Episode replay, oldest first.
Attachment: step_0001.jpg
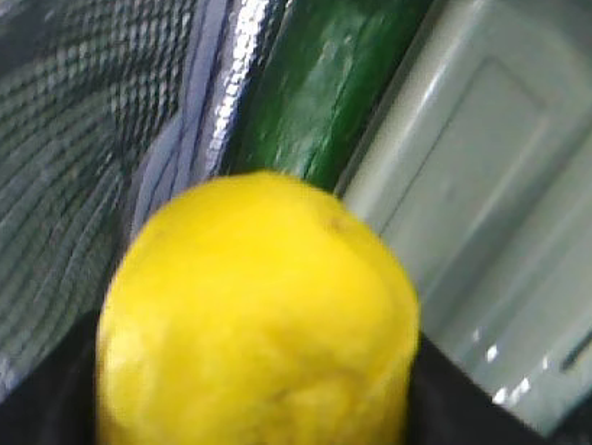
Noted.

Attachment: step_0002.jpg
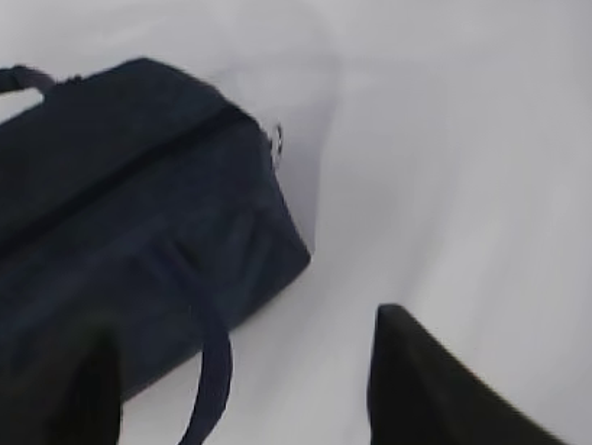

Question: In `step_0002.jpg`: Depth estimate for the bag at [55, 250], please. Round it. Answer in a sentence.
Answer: Looking through the camera, the bag at [55, 250] is about 13 in away.

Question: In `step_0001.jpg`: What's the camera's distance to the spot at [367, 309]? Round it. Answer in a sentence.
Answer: The spot at [367, 309] sits 4 in from the camera.

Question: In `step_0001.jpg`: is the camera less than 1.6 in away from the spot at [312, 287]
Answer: no

